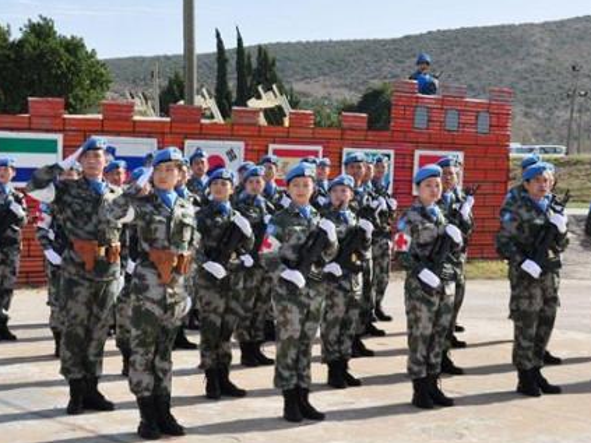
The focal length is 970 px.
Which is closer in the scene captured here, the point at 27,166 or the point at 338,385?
the point at 338,385

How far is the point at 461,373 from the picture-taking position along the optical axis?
916 cm

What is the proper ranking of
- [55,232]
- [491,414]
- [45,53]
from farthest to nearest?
[45,53], [55,232], [491,414]

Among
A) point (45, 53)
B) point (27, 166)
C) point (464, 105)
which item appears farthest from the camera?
point (45, 53)

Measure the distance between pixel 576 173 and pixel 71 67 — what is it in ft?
76.4

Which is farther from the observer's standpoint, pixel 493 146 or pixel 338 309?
pixel 493 146

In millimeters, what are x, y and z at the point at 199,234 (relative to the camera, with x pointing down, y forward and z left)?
(96, 7463, 738)

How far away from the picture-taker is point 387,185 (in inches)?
709

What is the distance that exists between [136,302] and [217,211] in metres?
1.85

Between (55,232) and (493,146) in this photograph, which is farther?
(493,146)

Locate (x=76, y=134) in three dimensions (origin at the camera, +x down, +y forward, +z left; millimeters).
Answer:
(-1357, 15293, 3429)

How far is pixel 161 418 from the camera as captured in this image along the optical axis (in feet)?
22.1

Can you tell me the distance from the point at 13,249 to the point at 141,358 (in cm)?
475

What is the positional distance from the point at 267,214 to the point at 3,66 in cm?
3749

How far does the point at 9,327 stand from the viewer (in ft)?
37.8

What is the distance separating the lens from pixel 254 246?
9.14 metres

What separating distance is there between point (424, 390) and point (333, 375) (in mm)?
1092

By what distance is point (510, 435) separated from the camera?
22.7 feet

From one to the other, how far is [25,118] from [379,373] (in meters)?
8.16

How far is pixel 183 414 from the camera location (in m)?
7.42

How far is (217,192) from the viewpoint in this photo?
8.30 metres

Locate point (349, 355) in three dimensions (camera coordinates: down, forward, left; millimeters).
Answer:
(1213, 8750, -493)

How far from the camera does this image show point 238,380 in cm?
870
